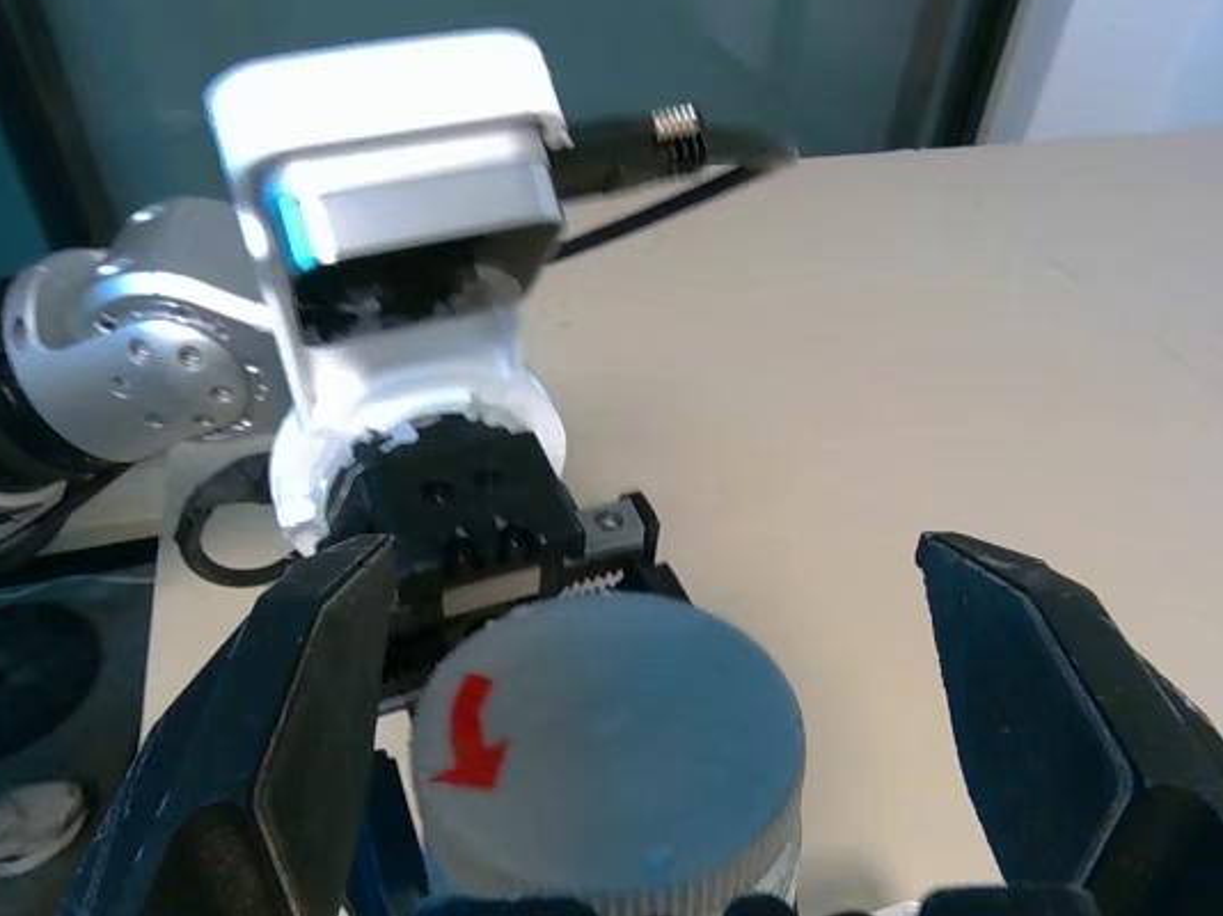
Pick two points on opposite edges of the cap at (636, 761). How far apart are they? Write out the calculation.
Real size ~ 5.3 cm
Edge pixels: (413, 761), (805, 761)
Apparent size = 805 - 413 = 392 px
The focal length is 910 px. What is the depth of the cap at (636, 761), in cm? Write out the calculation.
Depth = focal length * real size / apparent size = 910 * 5.3 / 392 = 12.3 cm
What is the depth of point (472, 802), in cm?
12.0
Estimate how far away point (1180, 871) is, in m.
0.075
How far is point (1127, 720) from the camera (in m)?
0.081
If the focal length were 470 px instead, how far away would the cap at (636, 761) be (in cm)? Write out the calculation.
Depth = focal length * real size / apparent size = 470 * 5.3 / 392 = 6.4 cm
